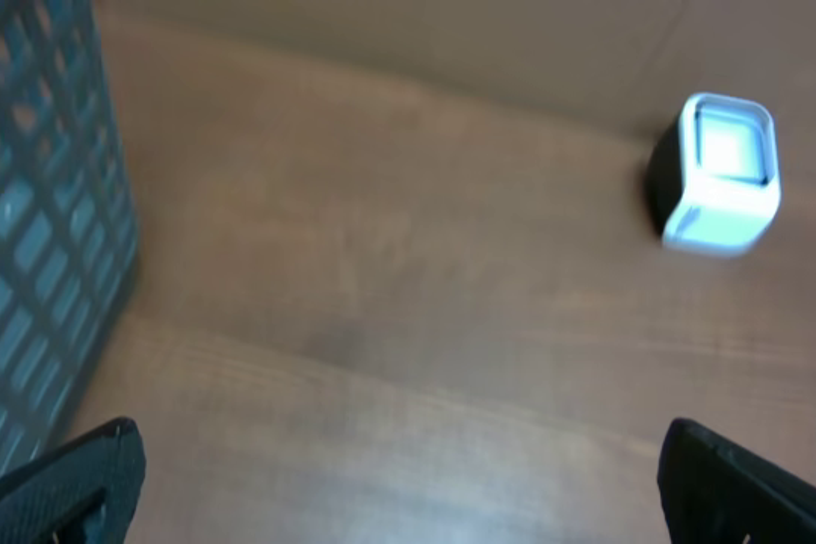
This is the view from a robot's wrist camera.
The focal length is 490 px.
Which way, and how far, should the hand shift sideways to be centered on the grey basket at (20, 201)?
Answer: For the grey basket: 15.3 cm to the left.
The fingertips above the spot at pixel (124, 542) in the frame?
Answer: Yes.
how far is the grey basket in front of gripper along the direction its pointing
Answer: Looks like 12.1 cm.
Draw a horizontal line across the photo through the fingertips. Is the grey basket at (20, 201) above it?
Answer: Yes.
